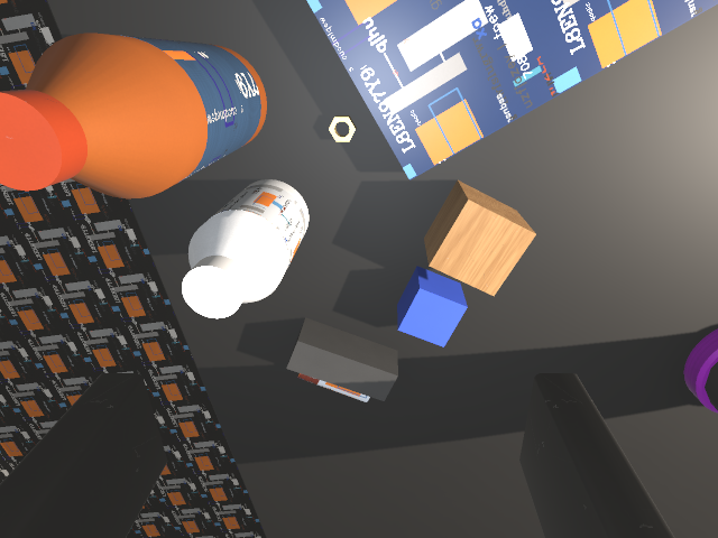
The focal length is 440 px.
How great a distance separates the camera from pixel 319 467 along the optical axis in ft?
1.482

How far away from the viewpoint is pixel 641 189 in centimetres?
31.1

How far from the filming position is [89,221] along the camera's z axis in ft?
4.564

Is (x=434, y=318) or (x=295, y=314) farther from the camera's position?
(x=295, y=314)

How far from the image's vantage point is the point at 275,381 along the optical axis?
1.338ft

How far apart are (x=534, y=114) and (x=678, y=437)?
0.347 metres

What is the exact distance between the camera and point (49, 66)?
16.8cm

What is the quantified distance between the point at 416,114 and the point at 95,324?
159.6 cm

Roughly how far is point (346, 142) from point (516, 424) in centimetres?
30.2

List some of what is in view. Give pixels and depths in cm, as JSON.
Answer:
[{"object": "block", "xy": [344, 360], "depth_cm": 35.0}, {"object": "nut", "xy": [334, 131], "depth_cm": 30.2}, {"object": "cube", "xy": [477, 239], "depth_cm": 28.2}, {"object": "bottle", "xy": [117, 116], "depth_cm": 16.8}]

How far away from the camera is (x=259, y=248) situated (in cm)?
24.6

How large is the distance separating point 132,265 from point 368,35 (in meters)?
1.389

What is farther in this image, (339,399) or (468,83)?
(339,399)

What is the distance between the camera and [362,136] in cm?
31.0

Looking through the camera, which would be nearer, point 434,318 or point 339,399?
point 434,318

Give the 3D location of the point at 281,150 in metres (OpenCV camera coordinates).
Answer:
(-0.055, -0.084, 0.319)

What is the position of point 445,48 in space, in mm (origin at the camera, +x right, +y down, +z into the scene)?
(52, -131, 259)

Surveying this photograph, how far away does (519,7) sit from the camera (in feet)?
0.811
